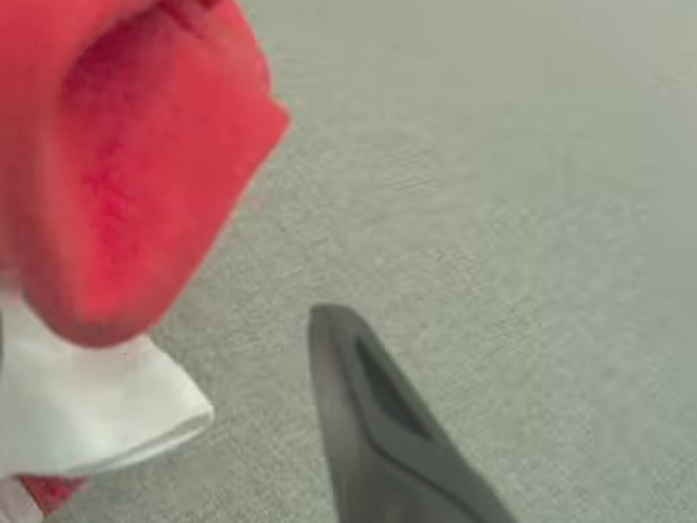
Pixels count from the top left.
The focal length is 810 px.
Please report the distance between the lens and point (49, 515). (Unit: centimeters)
about 17.5 centimeters
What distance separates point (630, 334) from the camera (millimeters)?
about 356 millimeters
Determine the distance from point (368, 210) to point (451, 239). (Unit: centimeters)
about 3.6 centimeters
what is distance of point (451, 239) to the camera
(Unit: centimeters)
about 33.4 centimeters
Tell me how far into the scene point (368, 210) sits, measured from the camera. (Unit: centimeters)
about 31.9 centimeters
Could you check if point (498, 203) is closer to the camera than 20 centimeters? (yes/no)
no
